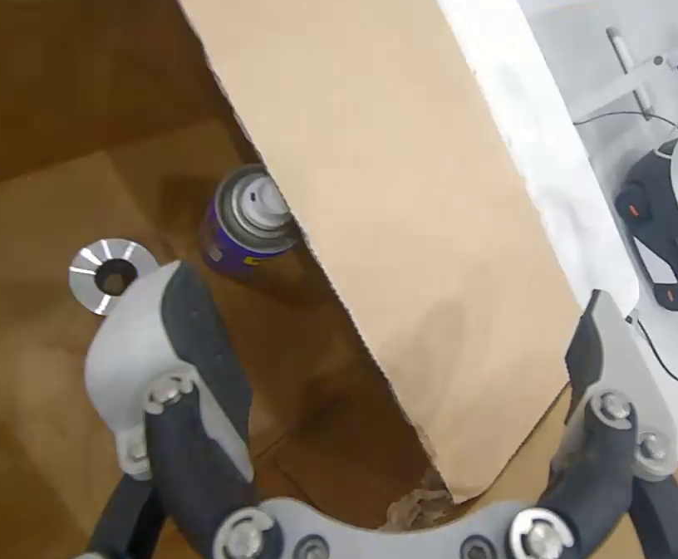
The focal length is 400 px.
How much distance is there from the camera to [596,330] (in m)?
0.098

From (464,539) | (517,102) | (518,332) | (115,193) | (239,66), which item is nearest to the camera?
(464,539)

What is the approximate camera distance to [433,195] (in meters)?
0.164

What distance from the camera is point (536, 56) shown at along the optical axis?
46.7cm

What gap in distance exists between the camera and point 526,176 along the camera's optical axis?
1.425 ft

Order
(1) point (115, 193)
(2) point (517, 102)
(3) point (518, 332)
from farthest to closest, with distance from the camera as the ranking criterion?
1. (2) point (517, 102)
2. (1) point (115, 193)
3. (3) point (518, 332)

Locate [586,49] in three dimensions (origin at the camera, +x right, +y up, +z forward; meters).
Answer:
(1.075, 1.020, 1.569)

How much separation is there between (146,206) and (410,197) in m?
0.188

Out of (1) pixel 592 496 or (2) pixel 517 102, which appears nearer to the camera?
(1) pixel 592 496

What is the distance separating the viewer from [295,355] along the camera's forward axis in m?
0.287

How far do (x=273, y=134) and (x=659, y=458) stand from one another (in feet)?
0.448

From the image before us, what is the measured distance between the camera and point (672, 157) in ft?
4.327

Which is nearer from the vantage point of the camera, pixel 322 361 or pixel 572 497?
pixel 572 497

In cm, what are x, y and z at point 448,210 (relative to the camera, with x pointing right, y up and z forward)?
(4.7, 3.0, 16.7)

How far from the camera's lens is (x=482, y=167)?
0.182 meters

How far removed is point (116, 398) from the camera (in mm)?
82

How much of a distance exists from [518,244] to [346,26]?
12.3 cm

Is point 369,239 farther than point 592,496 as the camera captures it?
Yes

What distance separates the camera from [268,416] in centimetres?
27.5

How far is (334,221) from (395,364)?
56 millimetres

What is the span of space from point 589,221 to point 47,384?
55.8 cm

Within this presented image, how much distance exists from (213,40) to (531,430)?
0.637 feet

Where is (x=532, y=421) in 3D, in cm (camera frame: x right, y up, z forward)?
(8.5, -6.4, 16.6)
